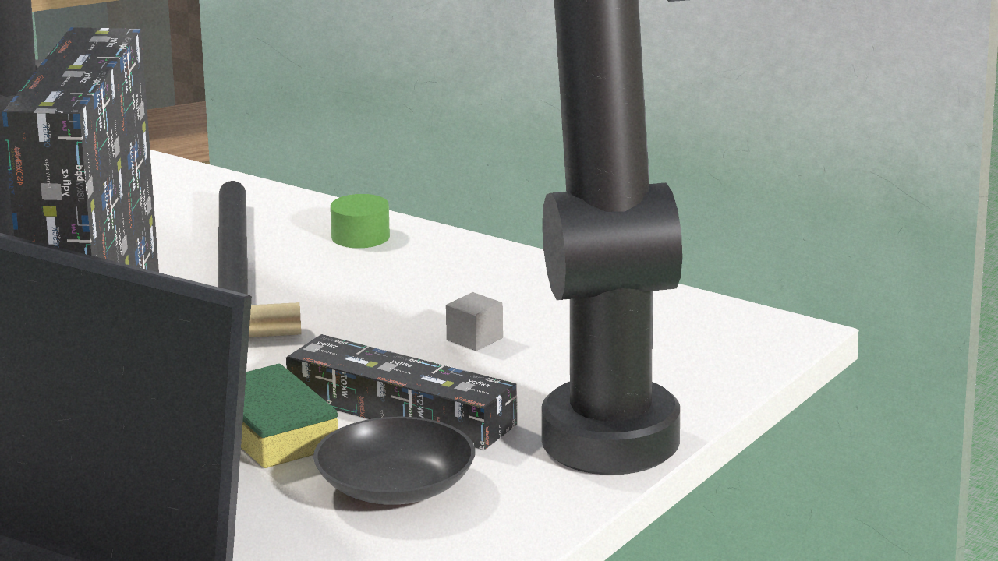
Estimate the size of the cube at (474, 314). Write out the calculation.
Actual size ~ 4.9 cm
Edge pixels: (474, 292), (474, 350)
Size in pixels = 350 - 292 = 58 px
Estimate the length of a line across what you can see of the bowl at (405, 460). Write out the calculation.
Actual size ~ 11.5 cm
Edge pixels: (314, 460), (472, 460)
Size in pixels = 472 - 314 = 158 px
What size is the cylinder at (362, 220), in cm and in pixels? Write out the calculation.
Actual size ~ 5.1 cm
Edge pixels: (330, 222), (388, 220)
Size in pixels = sqrt((388 - 330)**2 + (222 - 220)**2) = 58 px
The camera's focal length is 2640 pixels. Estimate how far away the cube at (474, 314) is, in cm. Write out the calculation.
Distance from the camera = focal length * actual size / size in pixels = 2640 * 4.9 / 58 = 223.0 cm
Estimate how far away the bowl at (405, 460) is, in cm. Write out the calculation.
Distance from the camera = focal length * actual size / size in pixels = 2640 * 11.5 / 158 = 192.2 cm
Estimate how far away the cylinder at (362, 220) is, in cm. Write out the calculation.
Distance from the camera = focal length * actual size / size in pixels = 2640 * 5.1 / 58 = 232.1 cm
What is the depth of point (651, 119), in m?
2.46
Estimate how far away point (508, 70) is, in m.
2.53
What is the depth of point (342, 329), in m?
2.17
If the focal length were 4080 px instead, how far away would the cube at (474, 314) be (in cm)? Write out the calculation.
Distance from the camera = focal length * actual size / size in pixels = 4080 * 4.9 / 58 = 344.7 cm
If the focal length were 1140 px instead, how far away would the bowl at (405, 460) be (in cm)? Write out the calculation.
Distance from the camera = focal length * actual size / size in pixels = 1140 * 11.5 / 158 = 83.0 cm
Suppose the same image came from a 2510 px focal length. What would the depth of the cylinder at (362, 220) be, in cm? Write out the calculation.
Distance from the camera = focal length * actual size / size in pixels = 2510 * 5.1 / 58 = 220.7 cm
